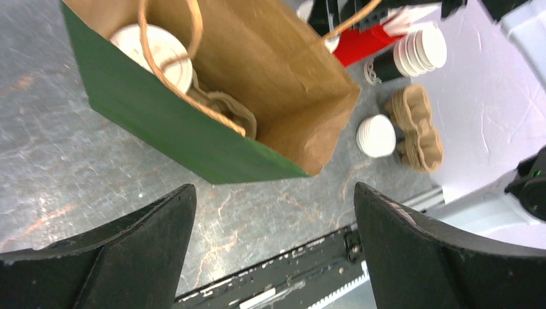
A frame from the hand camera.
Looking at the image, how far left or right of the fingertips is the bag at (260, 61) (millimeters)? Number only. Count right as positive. -16
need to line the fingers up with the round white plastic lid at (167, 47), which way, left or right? left
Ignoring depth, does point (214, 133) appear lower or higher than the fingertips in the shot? higher
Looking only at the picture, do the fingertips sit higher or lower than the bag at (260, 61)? lower
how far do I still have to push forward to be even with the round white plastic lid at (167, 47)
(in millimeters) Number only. 203
